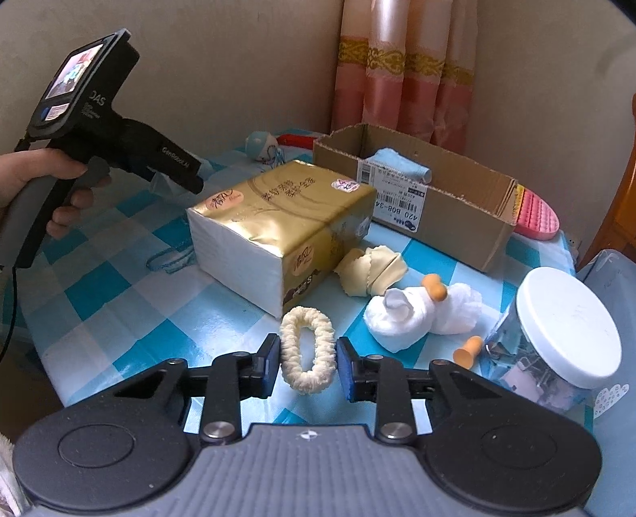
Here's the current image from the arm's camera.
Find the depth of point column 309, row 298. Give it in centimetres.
The depth is 23.1 cm.
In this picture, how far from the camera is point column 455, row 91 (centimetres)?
Roughly 75.0 cm.
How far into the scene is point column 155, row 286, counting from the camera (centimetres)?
I'd estimate 22.6 cm.
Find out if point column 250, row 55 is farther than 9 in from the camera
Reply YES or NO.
YES.
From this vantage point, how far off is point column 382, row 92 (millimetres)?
It's about 513 mm away.
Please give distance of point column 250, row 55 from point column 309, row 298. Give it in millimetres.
~420 mm
